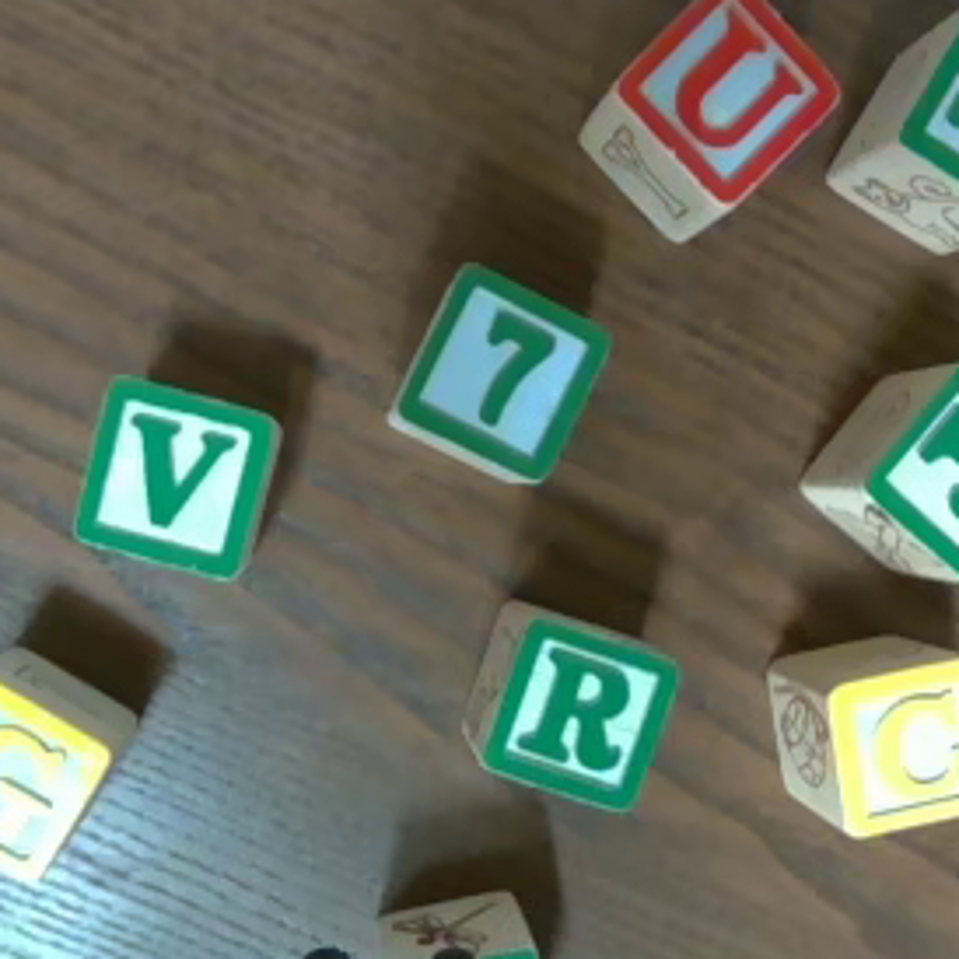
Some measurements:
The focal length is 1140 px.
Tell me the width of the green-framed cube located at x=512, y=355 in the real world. Edge to edge, the green-framed cube located at x=512, y=355 spans 1.2 inches.
